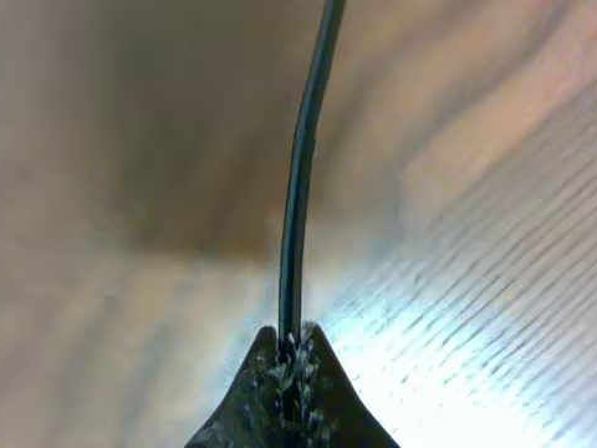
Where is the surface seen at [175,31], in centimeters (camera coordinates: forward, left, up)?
(11.3, 3.5, 5.5)

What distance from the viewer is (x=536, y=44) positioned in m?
0.116

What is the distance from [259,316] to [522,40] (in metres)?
0.111

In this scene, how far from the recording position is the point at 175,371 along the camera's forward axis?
13.0cm

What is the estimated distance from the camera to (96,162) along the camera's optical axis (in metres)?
0.119

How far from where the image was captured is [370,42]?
0.377ft

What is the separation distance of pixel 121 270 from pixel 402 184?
3.56 inches

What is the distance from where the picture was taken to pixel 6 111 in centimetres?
11.6

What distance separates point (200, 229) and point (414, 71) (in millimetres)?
78

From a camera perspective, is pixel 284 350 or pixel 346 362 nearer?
pixel 284 350

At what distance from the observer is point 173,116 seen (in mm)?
117

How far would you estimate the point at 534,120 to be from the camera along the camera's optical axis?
11.9 cm

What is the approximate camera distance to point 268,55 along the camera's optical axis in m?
0.115

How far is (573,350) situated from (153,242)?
0.448 ft

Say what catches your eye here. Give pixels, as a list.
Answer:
- dark cord (294,213)

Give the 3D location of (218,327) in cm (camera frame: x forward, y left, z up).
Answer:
(12.7, 2.6, -3.3)

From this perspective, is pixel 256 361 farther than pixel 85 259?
No
